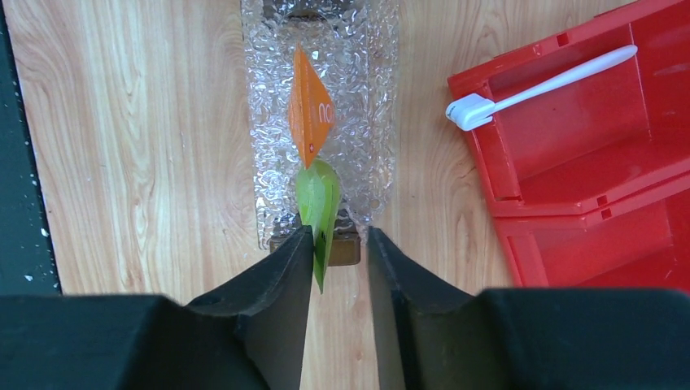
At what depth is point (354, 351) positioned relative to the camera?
336 millimetres

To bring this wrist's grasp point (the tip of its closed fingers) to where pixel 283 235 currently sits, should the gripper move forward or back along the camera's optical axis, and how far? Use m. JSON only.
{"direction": "forward", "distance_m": 0.083}

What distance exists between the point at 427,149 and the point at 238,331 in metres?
0.276

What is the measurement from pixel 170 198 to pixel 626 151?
15.08 inches

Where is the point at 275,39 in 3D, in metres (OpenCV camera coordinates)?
(-0.039, -0.091, 0.207)

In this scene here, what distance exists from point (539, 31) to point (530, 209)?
5.97 inches

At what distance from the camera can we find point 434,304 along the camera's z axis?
0.231ft

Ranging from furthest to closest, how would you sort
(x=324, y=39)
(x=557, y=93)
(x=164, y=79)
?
(x=557, y=93), (x=164, y=79), (x=324, y=39)

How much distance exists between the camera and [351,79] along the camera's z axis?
0.216 m

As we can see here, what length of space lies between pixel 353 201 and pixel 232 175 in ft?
0.389

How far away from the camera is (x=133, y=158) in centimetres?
28.5

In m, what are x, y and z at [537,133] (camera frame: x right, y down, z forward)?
(0.172, -0.052, 0.306)

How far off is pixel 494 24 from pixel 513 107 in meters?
0.070

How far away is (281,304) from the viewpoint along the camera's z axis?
0.078 metres

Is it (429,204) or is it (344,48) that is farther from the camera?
(429,204)

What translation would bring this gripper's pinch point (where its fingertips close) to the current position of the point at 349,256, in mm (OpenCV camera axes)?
(11, 23, 78)

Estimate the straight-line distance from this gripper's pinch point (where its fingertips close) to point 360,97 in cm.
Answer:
10.6

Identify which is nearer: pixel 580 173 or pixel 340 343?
pixel 580 173

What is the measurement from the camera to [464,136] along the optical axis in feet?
0.992

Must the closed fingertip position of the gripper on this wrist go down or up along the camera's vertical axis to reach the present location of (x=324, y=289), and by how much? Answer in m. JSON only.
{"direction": "down", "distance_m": 0.071}

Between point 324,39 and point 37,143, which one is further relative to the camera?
point 37,143

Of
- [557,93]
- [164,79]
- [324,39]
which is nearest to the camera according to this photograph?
[324,39]

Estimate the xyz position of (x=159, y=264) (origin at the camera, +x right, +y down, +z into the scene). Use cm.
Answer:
(-15.9, 6.3, 30.5)

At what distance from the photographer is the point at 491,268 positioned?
33.0 centimetres

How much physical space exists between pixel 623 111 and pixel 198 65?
366 mm

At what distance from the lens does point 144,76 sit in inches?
10.77

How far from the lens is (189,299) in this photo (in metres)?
0.313
